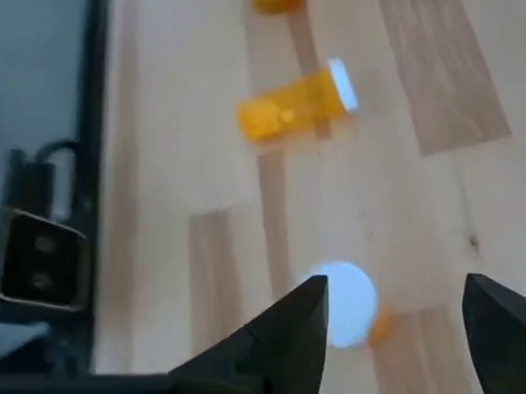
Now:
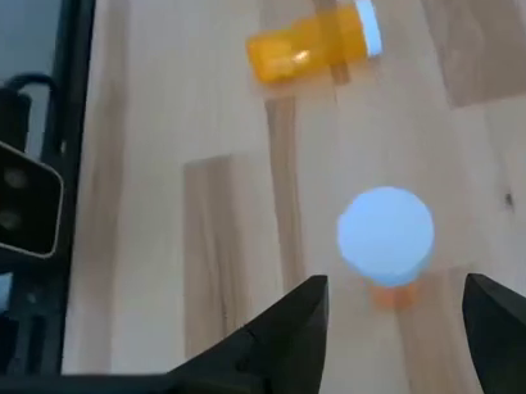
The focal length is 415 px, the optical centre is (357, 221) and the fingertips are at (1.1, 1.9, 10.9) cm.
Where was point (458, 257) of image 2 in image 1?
[426, 298]
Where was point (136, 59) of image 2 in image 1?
[144, 119]
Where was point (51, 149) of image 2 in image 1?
[75, 208]
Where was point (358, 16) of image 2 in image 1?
[332, 78]
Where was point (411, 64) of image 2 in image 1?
[386, 119]
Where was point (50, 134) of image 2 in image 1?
[74, 194]
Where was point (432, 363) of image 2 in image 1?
[405, 393]
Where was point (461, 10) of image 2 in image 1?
[431, 67]
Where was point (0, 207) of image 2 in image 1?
[33, 270]
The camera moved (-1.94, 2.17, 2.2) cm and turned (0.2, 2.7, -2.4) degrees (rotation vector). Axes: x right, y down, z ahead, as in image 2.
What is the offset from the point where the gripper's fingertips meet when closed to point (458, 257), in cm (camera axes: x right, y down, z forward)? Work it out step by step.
In image 1: (426, 298)
Lens distortion: small
With the camera's turn undone = (426, 298) rotated by (-0.2, -2.7, 2.4) degrees = (403, 301)
Disparity in x = 403 - 458 = -55 px
Pixels from centre = 403 - 357 = 46 px
Depth = (focal length * move right - pixels from centre * move ahead) / disparity = (415 * (-1.94) - 46 * 2.2) / (-55) = (-805.1 - 101.2) / (-55) = -906.3 / (-55) = 16.5 cm
Right of the camera = (x - centre x) * depth / focal length = (458 - 357) * 16.5 / 415 = 4.0 cm
Down from the camera = (y - centre y) * depth / focal length = (257 - 221) * 16.5 / 415 = 1.4 cm
Offset = (right, down, depth) - fingertips = (4.0, 1.4, 16.5) - (1.1, 1.9, 10.9) = (2.9, -0.5, 5.6) cm
Between the fingers? no
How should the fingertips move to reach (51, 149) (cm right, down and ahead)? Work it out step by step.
In image 1: (75, 208)
Lens distortion: small
With the camera's turn undone = (75, 208) rotated by (-0.2, -2.7, 2.4) degrees = (46, 196)
Disparity in y = 196 - 149 = 47 px
Pixels from centre = 196 - 221 = -25 px
Depth = (focal length * move down - pixels from centre * move ahead) / disparity = (415 * 2.17 - (-25) * 2.2) / 47 = (900.55 - (-55)) / 47 = 955.55 / 47 = 20.3 cm
Right of the camera: about -15.2 cm
Down from the camera: about -3.6 cm
Offset = (right, down, depth) - fingertips = (-15.2, -3.6, 20.3) - (1.1, 1.9, 10.9) = (-16.3, -5.5, 9.4) cm
Between the fingers? no
